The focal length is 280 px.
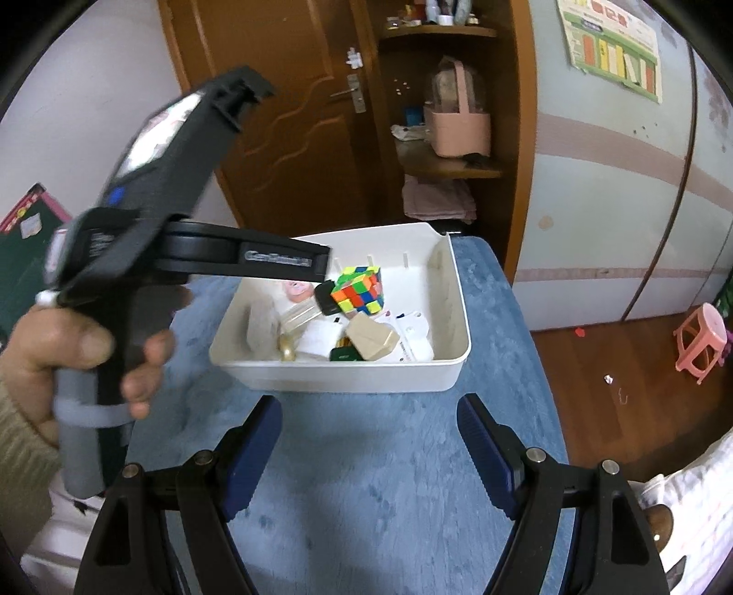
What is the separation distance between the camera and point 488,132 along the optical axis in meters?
0.621

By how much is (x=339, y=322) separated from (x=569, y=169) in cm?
72.3

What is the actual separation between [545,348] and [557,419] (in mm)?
917

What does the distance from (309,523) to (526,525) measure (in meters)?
0.280

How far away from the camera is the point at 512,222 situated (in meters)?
0.676

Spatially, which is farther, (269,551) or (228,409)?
(228,409)

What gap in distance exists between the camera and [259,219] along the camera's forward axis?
1.391 meters

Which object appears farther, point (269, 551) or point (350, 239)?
point (350, 239)

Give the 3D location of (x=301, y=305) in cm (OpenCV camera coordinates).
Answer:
(-11.2, -2.9, 45.0)

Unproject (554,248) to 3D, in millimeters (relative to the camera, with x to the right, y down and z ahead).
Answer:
(588, -240, 749)

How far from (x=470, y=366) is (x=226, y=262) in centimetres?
31.0

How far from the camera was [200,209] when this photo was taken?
1077 millimetres

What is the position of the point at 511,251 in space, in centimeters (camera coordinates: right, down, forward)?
(42.0, -21.4, 75.3)

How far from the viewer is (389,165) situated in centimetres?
113.5

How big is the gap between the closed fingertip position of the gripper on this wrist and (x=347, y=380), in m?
0.181

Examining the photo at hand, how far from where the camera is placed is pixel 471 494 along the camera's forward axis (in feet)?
0.788

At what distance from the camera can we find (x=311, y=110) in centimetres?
94.2

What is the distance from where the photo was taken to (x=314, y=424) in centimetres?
32.4

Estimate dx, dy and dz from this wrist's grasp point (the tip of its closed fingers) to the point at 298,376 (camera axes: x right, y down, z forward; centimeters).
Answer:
(-8.3, 2.3, 17.9)

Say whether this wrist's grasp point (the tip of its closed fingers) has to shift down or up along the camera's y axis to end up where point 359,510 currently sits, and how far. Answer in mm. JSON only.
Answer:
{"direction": "down", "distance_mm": 159}

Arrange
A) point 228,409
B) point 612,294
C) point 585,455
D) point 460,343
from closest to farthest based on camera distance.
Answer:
point 460,343 < point 228,409 < point 585,455 < point 612,294

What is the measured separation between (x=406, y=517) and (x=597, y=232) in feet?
3.174

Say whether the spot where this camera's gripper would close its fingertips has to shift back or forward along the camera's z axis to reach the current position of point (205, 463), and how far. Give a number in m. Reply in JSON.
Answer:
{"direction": "back", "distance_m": 0.062}

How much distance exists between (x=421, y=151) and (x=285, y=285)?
65.3 centimetres

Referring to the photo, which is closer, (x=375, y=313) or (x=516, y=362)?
(x=516, y=362)

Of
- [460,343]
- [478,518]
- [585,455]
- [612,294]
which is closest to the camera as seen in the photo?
[478,518]

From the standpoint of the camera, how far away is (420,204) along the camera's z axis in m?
0.965
